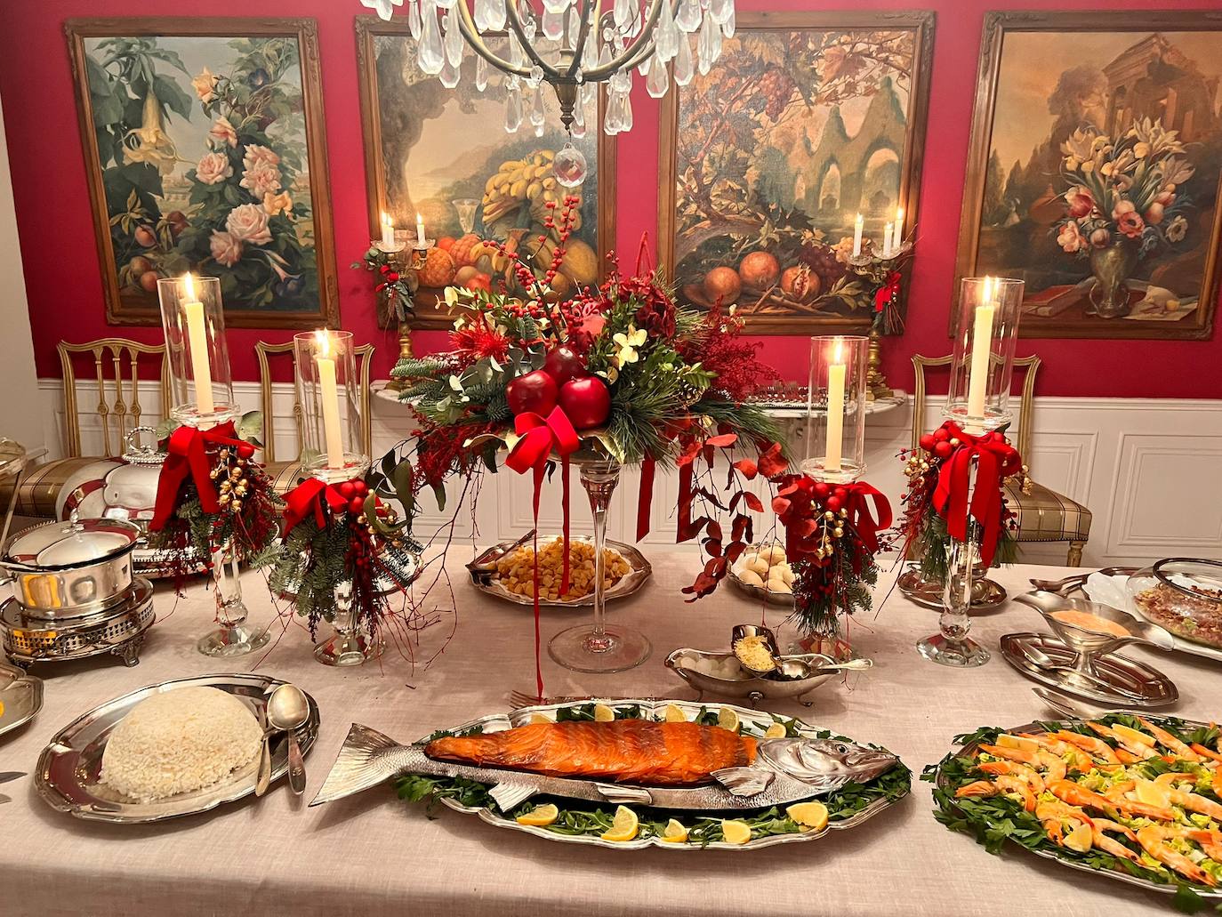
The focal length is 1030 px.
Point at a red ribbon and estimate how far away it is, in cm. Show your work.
Position in the image: (536, 461)
Opposite edges: (542, 698), (554, 407)
Size in the image = sqrt((554 - 542)^2 + (698 - 407)^2) = 291 px
Actual size ≈ 36.8 cm
Depth = focal length * actual size / size in the image = 1030 * 36.8 / 291 = 130.3 cm
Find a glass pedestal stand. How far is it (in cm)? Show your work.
Position in the image: (598, 635)
Opposite edges: (598, 461), (598, 671)
Size in the image = 671 - 461 = 210 px
Actual size ≈ 31.7 cm
Depth = focal length * actual size / size in the image = 1030 * 31.7 / 210 = 155.5 cm
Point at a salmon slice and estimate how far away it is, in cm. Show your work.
Position in the image: (605, 750)
Opposite edges: (424, 750), (754, 752)
Size in the image = sqrt((754 - 424)^2 + (752 - 750)^2) = 330 px
Actual size ≈ 39.6 cm
Depth = focal length * actual size / size in the image = 1030 * 39.6 / 330 = 123.6 cm
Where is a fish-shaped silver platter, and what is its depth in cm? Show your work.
Position in the image: (628, 792)
Opposite edges: (335, 767), (902, 796)
Size in the image = sqrt((902 - 335)^2 + (796 - 767)^2) = 568 px
Actual size ≈ 65.7 cm
Depth = focal length * actual size / size in the image = 1030 * 65.7 / 568 = 119.1 cm
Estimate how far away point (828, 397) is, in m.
1.46
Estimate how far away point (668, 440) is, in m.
1.39
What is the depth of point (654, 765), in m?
1.21
